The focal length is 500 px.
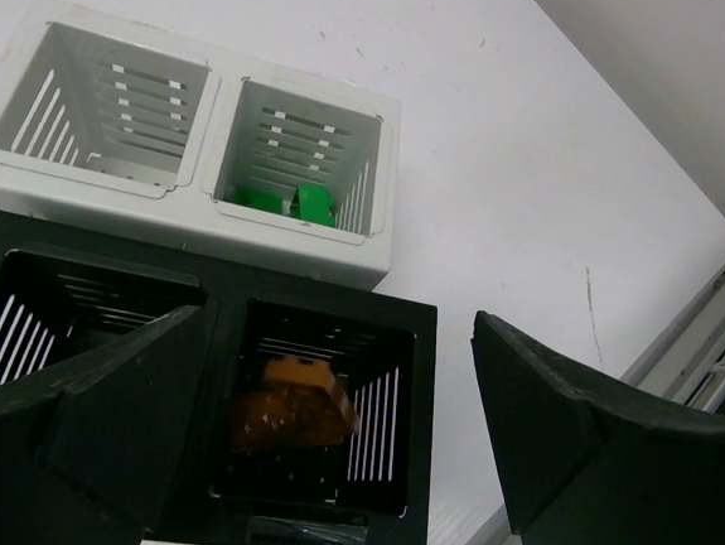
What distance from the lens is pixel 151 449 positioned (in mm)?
114

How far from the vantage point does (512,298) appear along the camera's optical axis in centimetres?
40.8

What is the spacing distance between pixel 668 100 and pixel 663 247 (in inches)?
8.15

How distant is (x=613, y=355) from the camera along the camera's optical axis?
421 mm

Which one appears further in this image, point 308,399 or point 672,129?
point 672,129

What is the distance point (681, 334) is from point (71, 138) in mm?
523

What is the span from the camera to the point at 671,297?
468 mm

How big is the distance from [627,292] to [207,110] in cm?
39.5

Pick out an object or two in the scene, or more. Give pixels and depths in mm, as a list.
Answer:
- black bin (419,440): 205 mm
- orange-brown lego (293,403): 261 mm

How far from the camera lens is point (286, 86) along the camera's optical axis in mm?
253

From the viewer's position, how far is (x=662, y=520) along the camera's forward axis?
0.199ft

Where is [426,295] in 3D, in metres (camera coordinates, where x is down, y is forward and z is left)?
(0.018, 0.384, -0.049)

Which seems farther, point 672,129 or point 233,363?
point 672,129

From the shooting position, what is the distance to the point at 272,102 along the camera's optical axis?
26.0 centimetres

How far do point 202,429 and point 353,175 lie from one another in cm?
17.1

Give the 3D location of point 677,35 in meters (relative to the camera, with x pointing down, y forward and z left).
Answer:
(-0.260, 0.541, -0.346)

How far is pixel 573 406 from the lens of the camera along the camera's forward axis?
8.2cm

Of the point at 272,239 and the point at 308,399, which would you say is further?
the point at 308,399
